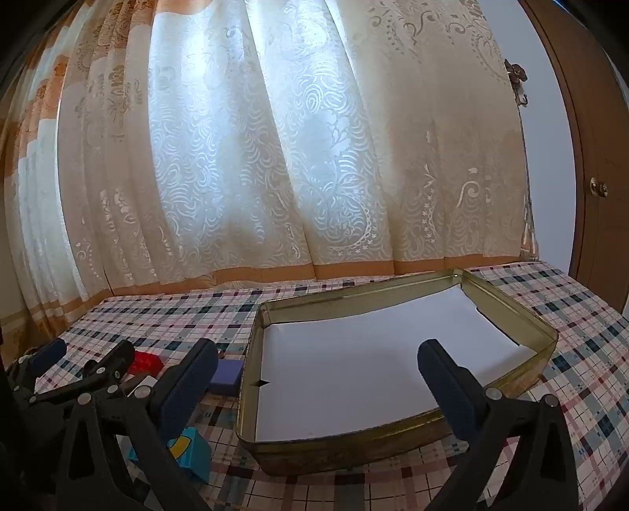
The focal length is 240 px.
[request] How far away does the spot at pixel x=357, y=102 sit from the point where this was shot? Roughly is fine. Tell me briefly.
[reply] About 32 centimetres.
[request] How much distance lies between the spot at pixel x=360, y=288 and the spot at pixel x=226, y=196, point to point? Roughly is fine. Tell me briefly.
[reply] ~31 centimetres
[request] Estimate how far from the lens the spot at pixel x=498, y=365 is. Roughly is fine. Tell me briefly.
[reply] About 18 centimetres from the camera.
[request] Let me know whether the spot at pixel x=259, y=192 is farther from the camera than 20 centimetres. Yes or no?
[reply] Yes
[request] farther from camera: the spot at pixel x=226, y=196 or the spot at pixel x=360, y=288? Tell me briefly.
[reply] It's the spot at pixel x=226, y=196.
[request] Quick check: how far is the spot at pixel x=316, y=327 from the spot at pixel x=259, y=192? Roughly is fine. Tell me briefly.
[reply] About 24 centimetres, straight-line.
